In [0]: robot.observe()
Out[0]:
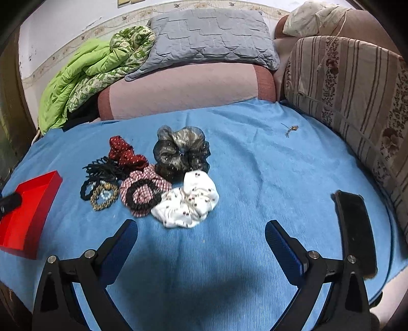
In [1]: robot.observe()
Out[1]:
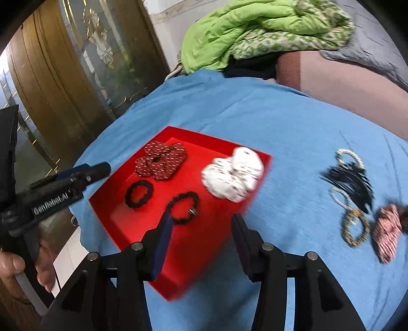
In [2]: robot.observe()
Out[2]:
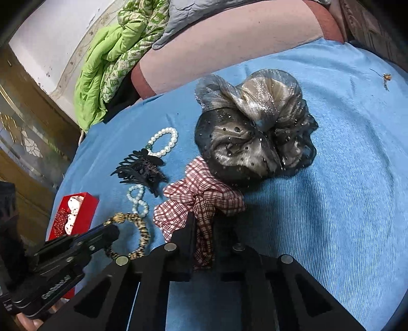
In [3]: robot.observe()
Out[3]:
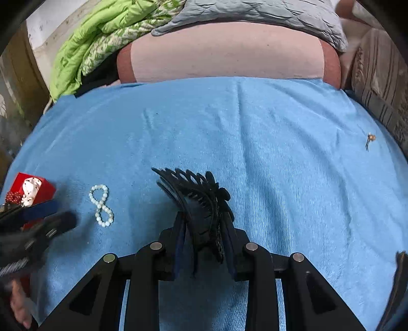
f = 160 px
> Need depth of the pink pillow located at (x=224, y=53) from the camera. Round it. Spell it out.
thirty-four centimetres
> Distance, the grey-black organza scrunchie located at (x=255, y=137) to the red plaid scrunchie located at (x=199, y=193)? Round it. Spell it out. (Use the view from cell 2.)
six centimetres
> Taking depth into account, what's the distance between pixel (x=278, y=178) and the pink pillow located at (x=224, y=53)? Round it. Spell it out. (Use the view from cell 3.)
thirty-nine centimetres
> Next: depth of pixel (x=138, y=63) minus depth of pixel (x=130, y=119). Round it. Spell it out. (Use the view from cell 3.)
ten centimetres
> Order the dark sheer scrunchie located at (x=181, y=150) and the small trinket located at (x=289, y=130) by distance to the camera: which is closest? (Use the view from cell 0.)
the dark sheer scrunchie
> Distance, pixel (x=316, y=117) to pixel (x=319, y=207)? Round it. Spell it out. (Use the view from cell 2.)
eleven centimetres
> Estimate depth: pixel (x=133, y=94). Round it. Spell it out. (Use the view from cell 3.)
thirty-seven centimetres
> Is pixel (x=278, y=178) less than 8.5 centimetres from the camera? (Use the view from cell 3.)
nope
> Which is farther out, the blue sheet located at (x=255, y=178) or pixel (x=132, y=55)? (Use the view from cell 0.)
pixel (x=132, y=55)
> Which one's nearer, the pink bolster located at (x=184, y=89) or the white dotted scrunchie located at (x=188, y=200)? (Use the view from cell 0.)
the white dotted scrunchie
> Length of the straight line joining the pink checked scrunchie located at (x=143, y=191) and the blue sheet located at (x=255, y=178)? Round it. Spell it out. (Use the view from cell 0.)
eighteen centimetres
